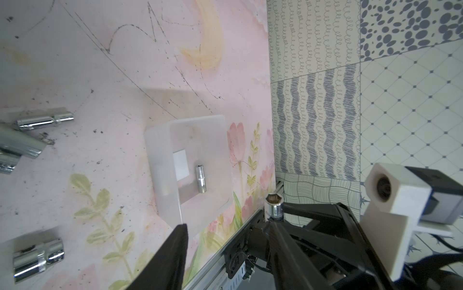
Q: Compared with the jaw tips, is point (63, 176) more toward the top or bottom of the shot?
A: top
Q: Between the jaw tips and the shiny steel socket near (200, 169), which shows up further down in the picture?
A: the jaw tips
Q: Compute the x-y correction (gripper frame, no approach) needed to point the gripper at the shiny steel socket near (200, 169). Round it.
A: 0.05 metres to the left, then 0.09 metres down
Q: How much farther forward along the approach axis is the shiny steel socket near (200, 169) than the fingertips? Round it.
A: 0.18 metres
